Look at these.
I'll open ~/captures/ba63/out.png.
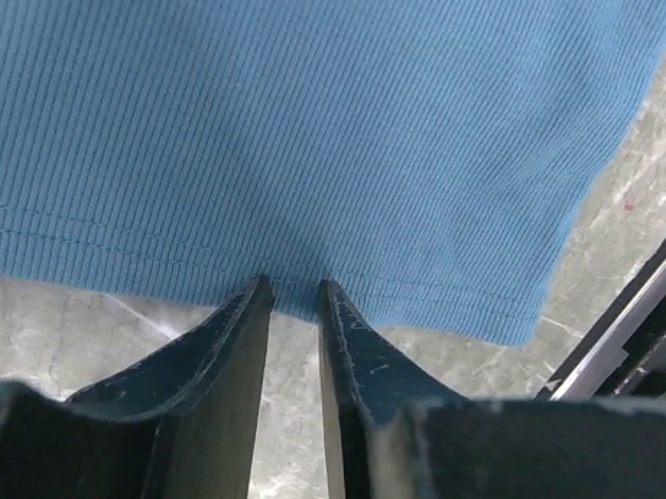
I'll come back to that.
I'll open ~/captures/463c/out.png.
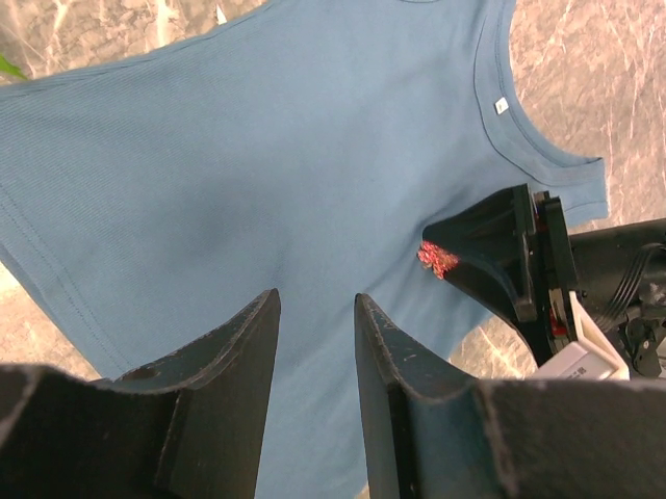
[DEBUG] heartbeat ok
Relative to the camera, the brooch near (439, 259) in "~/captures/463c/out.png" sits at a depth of 35.1 cm.
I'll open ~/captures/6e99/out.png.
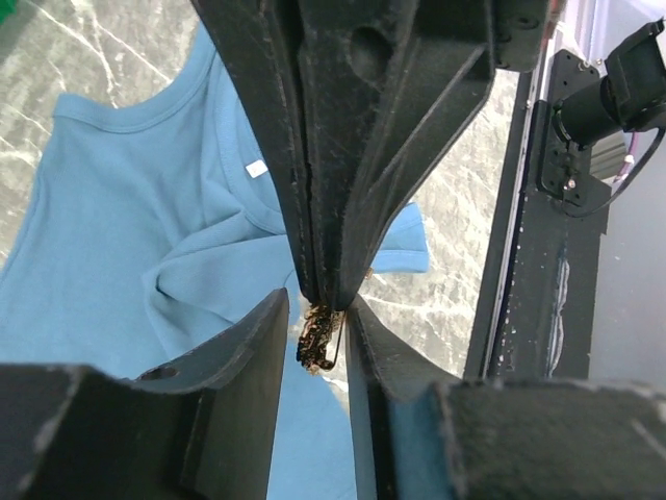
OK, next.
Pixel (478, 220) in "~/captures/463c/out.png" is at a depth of 29.9 cm.
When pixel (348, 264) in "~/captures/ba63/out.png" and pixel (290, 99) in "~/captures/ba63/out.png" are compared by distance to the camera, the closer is pixel (290, 99) in "~/captures/ba63/out.png".
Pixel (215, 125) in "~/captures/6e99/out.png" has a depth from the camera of 33.9 cm.
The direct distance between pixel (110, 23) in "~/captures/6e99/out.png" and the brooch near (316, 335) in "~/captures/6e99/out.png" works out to 35.6 cm.
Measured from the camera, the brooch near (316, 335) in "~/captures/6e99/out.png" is 12.0 cm away.
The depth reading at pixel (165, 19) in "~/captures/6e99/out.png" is 35.4 cm.
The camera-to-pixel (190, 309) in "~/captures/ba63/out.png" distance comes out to 14.7 cm.
